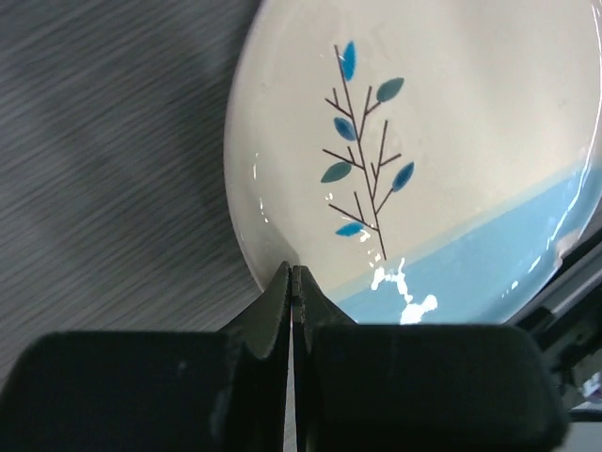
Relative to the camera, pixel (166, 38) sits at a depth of twelve centimetres.
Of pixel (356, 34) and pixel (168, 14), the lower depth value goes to pixel (168, 14).
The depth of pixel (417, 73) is fifteen centimetres.
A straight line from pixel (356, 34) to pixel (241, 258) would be ten centimetres long.
